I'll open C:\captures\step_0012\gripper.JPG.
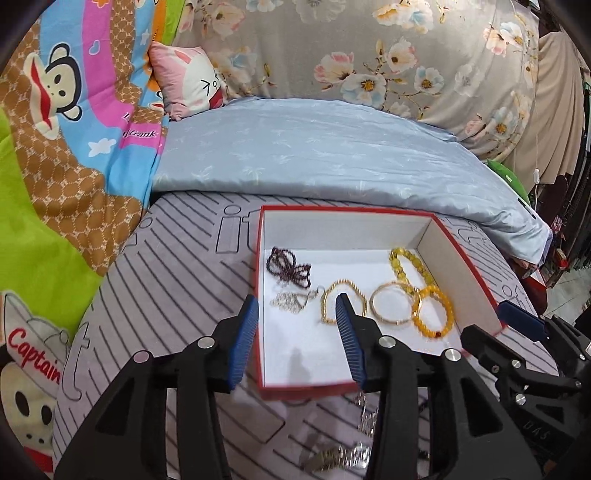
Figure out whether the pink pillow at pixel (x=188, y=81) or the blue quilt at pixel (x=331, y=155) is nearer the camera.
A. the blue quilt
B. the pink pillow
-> A
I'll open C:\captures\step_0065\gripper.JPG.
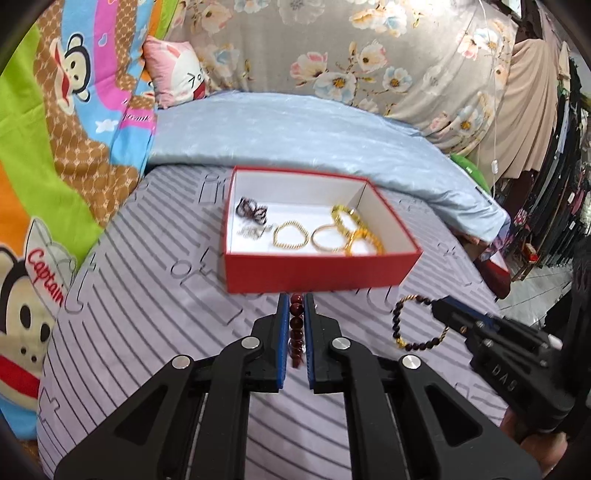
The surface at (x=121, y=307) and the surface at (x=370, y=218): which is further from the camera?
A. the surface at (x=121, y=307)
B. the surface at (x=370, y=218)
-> B
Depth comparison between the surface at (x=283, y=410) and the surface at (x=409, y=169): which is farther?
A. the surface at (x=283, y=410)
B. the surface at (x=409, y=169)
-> B
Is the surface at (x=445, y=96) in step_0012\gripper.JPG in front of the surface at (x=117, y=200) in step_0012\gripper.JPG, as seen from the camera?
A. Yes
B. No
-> B
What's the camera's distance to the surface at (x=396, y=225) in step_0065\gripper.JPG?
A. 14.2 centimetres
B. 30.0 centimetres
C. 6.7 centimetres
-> B
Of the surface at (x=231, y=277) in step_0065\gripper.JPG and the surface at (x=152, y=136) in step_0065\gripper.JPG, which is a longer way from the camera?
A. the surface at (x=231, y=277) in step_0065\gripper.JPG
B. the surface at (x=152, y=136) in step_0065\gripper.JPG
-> B
